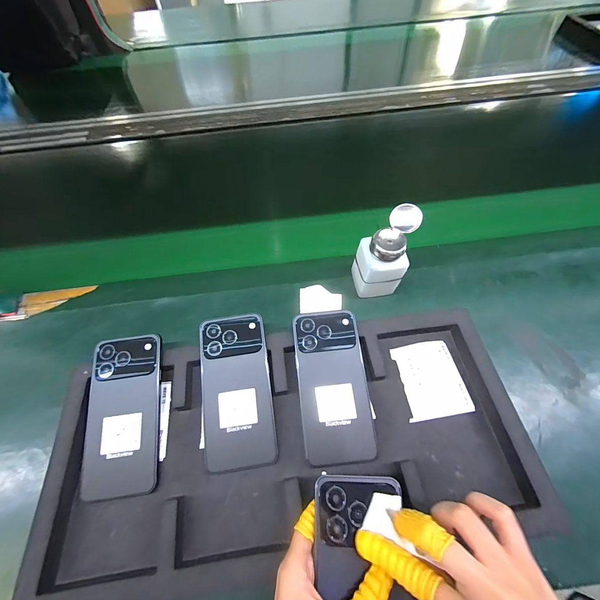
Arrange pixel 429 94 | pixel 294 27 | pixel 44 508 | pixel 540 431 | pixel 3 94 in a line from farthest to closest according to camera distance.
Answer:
pixel 294 27, pixel 3 94, pixel 429 94, pixel 540 431, pixel 44 508

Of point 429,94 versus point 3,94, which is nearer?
point 429,94

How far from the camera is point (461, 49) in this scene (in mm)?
1983

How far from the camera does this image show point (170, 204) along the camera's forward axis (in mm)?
659

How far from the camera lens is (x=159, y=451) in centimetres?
29.7

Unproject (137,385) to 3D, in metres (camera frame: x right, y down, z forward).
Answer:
(-0.182, 0.094, 0.309)

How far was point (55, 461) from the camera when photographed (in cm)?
27.9

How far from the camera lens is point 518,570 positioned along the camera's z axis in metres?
0.183

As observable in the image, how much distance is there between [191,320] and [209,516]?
0.225m

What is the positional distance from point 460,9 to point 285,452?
2.204 meters

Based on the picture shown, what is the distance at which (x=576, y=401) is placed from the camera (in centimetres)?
33.6

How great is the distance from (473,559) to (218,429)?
8.98 inches

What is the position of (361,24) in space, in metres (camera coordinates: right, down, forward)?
(0.396, -1.817, 1.793)

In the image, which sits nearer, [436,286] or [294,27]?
[436,286]

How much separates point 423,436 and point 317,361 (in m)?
0.138

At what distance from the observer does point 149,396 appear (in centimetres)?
30.5

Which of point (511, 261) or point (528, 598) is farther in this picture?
point (511, 261)

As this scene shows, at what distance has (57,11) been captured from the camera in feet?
2.638

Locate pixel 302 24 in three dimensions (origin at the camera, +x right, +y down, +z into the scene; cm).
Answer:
(1.3, -191.0, 187.6)

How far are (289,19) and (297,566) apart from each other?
2.698 metres

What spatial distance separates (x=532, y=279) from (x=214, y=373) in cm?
45.2

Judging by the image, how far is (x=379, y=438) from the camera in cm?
31.0

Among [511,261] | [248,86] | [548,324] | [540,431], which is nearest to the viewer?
[540,431]
